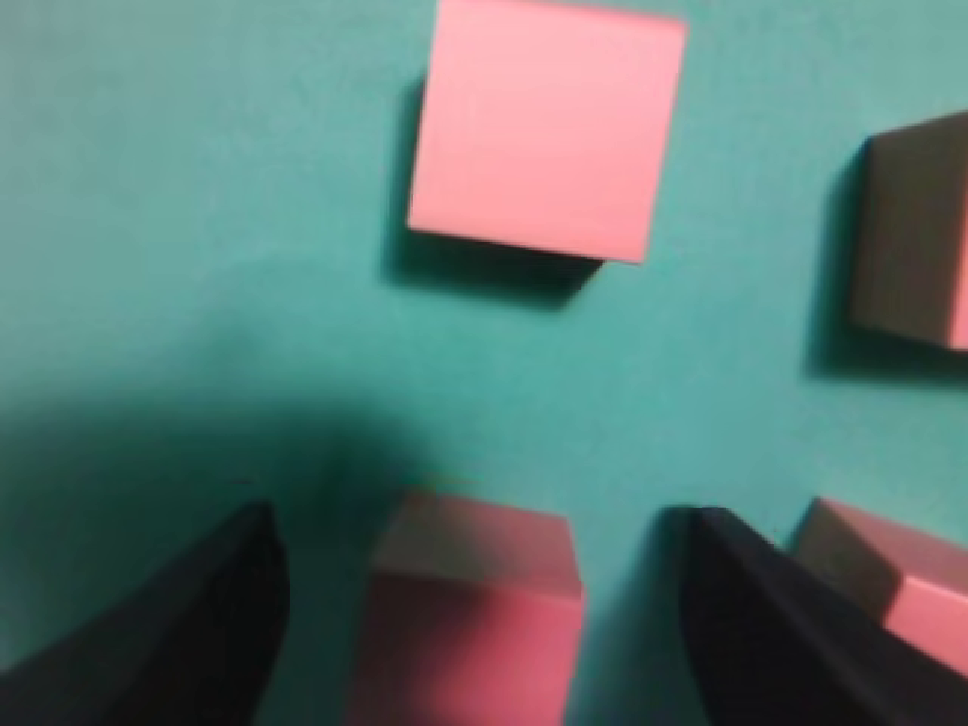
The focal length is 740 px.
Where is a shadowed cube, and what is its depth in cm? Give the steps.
Pixel: (912, 260)
Endpoints: (909, 127), (909, 336)
Size in the image = 336 − 127 = 209 px
Physical size ≈ 3.1 cm
Distance = focal length × physical size ÷ size in the image = 740 × 3.1 ÷ 209 = 11.0 cm
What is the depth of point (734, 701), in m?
0.098
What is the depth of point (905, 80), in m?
0.121
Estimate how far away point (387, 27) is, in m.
0.122
